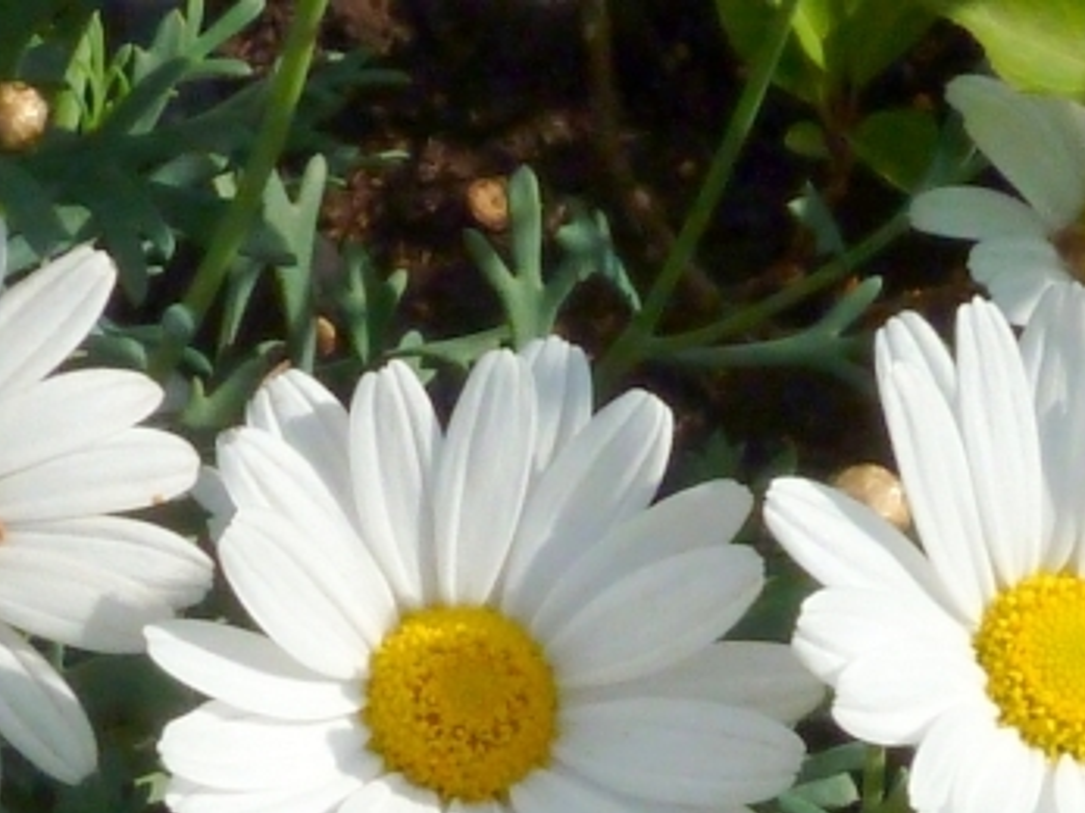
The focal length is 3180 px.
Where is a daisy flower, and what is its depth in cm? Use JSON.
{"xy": [483, 680], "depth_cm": 25.0}
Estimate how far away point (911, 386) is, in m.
0.237
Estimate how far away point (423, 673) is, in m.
0.249
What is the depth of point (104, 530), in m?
0.247
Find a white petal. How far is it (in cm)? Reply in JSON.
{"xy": [483, 476], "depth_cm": 24.8}
